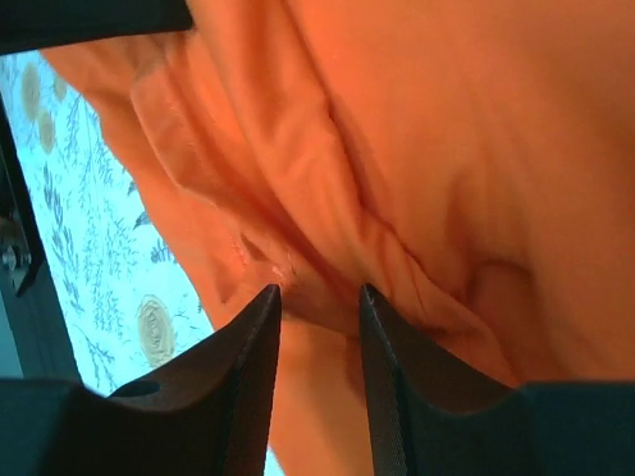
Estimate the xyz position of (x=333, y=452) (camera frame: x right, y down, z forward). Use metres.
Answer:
(0.005, 0.071, 0.167)

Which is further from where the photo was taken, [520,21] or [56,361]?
[56,361]

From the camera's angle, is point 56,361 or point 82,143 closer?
point 82,143

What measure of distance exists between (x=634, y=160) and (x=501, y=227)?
3.1 centimetres

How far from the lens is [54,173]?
13.14 inches

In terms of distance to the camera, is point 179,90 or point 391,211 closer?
point 391,211

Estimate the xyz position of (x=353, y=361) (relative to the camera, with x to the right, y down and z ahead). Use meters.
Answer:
(0.011, 0.039, 0.158)

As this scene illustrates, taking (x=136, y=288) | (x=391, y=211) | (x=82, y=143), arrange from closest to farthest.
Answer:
(x=391, y=211), (x=136, y=288), (x=82, y=143)

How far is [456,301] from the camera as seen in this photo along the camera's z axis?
127mm

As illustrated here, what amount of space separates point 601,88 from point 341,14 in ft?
0.252

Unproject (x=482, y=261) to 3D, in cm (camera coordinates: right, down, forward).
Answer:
(4.2, 0.6, 12.8)

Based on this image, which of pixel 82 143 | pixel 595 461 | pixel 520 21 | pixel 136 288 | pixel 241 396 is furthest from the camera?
pixel 82 143

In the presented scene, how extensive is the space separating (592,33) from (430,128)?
4.2 centimetres

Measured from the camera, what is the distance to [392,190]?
0.141 meters

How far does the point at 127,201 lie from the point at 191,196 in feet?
0.311

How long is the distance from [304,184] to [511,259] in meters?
0.062

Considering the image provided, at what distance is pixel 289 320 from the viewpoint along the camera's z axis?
0.167m

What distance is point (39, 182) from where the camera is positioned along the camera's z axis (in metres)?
0.357

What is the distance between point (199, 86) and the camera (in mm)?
191

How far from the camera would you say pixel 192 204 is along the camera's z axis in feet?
0.654

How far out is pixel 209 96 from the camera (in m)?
0.187

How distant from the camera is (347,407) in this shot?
162 millimetres

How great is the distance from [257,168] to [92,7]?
0.076 metres
